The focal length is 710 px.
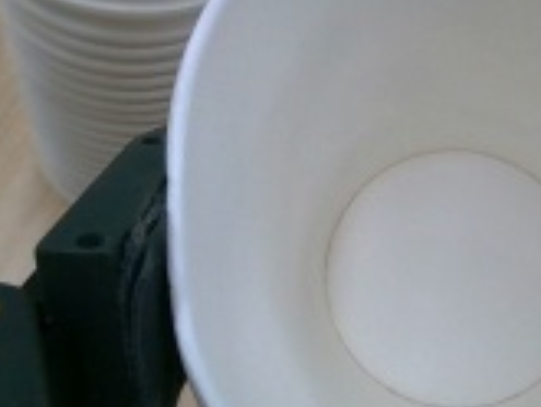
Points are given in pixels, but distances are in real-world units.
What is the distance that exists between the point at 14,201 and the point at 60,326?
0.630ft

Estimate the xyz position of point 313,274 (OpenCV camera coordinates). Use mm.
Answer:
(7, 12, 120)

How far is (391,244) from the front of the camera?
0.415 feet

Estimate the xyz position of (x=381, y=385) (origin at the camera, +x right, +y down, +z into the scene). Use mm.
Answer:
(19, 30, 118)

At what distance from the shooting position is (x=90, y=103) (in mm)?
199

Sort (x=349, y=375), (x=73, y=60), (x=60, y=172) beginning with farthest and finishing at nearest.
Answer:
(x=60, y=172)
(x=73, y=60)
(x=349, y=375)

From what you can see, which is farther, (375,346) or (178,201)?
(375,346)

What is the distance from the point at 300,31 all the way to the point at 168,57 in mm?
101

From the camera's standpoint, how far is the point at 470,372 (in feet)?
0.383

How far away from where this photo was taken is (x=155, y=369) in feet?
0.260

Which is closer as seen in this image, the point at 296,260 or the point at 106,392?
the point at 106,392

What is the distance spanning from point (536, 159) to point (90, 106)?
5.04 inches

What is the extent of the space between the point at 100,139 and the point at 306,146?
0.124 meters

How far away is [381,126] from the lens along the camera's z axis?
11.7 cm

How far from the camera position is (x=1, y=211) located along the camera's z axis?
252 mm

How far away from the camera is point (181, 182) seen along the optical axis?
3.10 inches

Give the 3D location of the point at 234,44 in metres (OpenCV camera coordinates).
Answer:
(-0.004, -0.018, 0.082)

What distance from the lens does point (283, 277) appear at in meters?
0.103

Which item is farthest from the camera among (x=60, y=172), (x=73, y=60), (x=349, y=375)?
(x=60, y=172)

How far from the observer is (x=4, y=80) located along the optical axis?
0.910ft

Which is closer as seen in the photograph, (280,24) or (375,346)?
(280,24)

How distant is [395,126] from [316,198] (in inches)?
0.71
